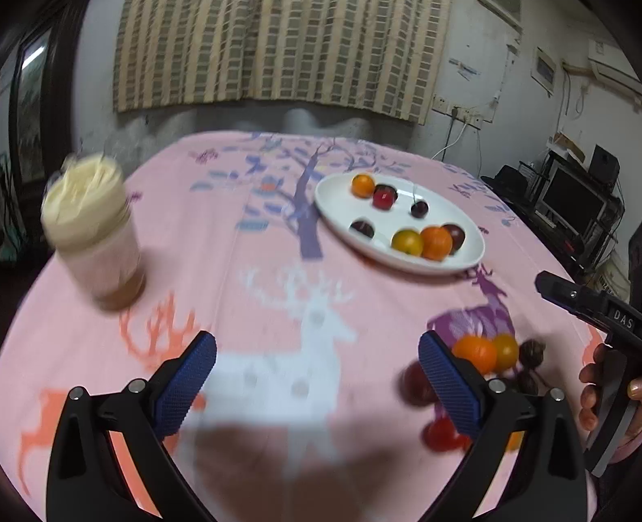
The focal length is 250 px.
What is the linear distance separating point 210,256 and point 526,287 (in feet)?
1.44

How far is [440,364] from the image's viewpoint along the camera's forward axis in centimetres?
8.7

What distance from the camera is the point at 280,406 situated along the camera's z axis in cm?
14.6

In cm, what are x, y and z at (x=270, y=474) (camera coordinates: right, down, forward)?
(-3.0, 12.9, 10.8)

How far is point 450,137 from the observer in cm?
106.5

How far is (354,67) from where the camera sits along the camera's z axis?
78.6 cm

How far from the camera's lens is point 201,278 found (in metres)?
0.22

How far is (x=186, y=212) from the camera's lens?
0.29m

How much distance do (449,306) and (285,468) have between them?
221 millimetres

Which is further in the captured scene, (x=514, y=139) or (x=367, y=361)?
(x=514, y=139)

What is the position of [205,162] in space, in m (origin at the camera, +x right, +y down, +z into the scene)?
(-0.226, -0.194, 0.426)

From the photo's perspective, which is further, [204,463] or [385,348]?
[385,348]

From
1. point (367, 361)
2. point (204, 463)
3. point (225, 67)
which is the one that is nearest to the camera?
point (204, 463)

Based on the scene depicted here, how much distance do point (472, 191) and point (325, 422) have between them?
667mm

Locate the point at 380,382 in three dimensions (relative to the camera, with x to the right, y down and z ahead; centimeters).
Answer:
(4.5, 9.3, 17.1)

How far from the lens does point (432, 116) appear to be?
997 millimetres

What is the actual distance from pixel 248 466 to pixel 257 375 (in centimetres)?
6.8

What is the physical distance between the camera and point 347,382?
169 millimetres

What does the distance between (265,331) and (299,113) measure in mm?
1037

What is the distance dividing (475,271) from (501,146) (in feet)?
4.42

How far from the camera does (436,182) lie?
56.9 centimetres

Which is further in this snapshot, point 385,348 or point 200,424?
point 385,348

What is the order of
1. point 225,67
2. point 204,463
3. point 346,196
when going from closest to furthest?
1. point 204,463
2. point 346,196
3. point 225,67
